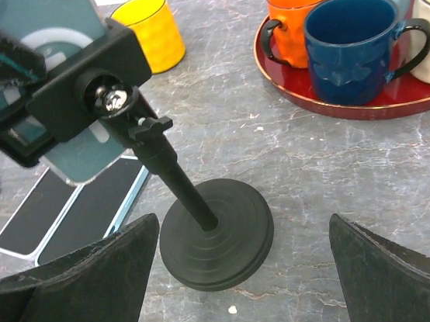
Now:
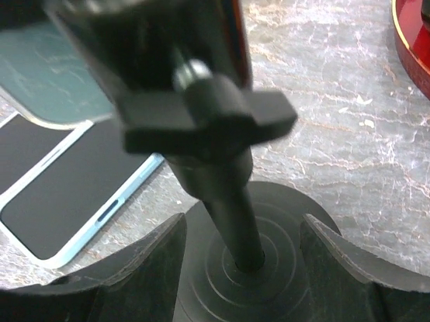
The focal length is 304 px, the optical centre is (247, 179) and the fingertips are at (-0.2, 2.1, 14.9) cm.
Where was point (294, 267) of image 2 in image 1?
[235, 216]
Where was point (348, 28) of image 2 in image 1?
[235, 73]
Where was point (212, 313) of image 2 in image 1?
[201, 259]
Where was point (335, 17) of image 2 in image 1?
[226, 68]
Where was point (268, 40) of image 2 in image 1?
[186, 97]
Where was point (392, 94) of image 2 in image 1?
[270, 106]
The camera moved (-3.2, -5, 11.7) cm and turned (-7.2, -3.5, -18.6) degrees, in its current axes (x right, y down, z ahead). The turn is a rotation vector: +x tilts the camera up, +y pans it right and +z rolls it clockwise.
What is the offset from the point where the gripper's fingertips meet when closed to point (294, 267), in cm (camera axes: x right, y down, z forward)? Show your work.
Same point in image 1: (235, 216)
Lens distortion: small
Corrected for the turn = (235, 216) rotated by (7.2, 3.5, 18.6) degrees = (248, 176)
Disparity in y = 176 - 267 = -91 px
Pixels from centre = 176 - 179 = -3 px
Depth = (focal length · move down - pixels from centre · move ahead) / disparity = (304 · (-5) - (-3) · 11.7) / (-91) = (-1520 - (-35.1)) / (-91) = -1484.9 / (-91) = 16.3 cm
Right of the camera = (x - centre x) · depth / focal length = (294 - 247) · 16.3 / 304 = 2.5 cm
Down from the camera = (y - centre y) · depth / focal length = (267 - 179) · 16.3 / 304 = 4.7 cm
From the fingertips = (right, down, depth) - fingertips = (2.5, 4.7, 16.3) - (-0.2, 2.1, 14.9) = (2.7, 2.6, 1.4) cm
Between the fingers? no
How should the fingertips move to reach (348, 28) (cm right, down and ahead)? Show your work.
Same point in image 1: (235, 73)
Lens distortion: small
Corrected for the turn = (235, 73) rotated by (7.2, 3.5, 18.6) degrees = (296, 33)
Disparity in x = 296 - 348 = -52 px
Pixels from centre = 296 - 247 = 49 px
Depth = (focal length · move right - pixels from centre · move ahead) / disparity = (304 · (-3.2) - 49 · 11.7) / (-52) = (-972.8 - 573.3) / (-52) = -1546.1 / (-52) = 29.7 cm
Right of the camera = (x - centre x) · depth / focal length = (348 - 247) · 29.7 / 304 = 9.9 cm
Down from the camera = (y - centre y) · depth / focal length = (28 - 179) · 29.7 / 304 = -14.8 cm
From the fingertips = (right, down, depth) - fingertips = (9.9, -14.8, 29.7) - (-0.2, 2.1, 14.9) = (10.1, -16.9, 14.8) cm
Between the fingers? no
